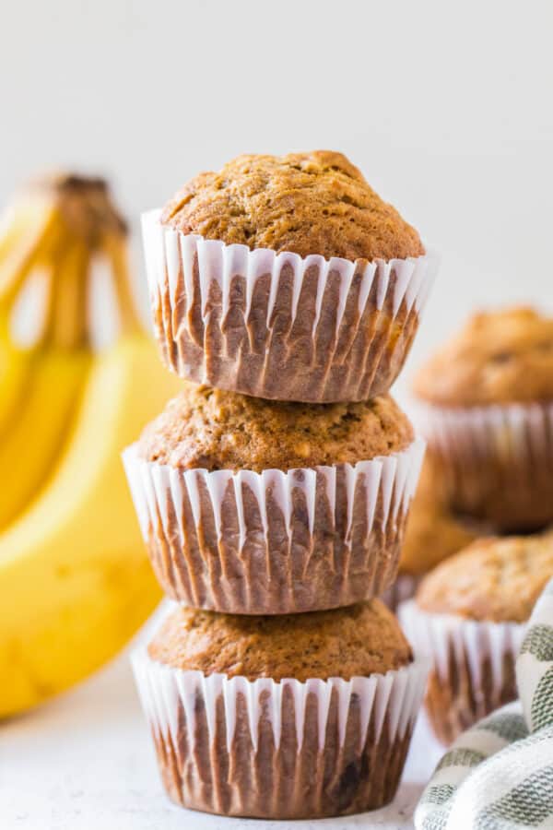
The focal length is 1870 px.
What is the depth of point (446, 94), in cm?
82.1
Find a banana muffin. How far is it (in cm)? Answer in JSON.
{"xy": [274, 500], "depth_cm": 42.3}
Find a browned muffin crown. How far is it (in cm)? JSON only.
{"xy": [271, 432], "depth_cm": 42.8}
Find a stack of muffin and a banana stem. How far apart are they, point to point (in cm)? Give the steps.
Stack of muffin: pixel (281, 489), depth ≈ 42.2 cm
Banana stem: pixel (68, 298), depth ≈ 60.2 cm
Gap in the image plane ≈ 8.7 cm
Depth gap = 60.2 − 42.2 = 18.0 cm
Straight-line distance = √(gap in the image plane² + depth gap²) = √(8.7² + 18.0²) = 20.0 cm
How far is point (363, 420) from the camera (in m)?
0.436
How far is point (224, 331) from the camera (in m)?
0.419
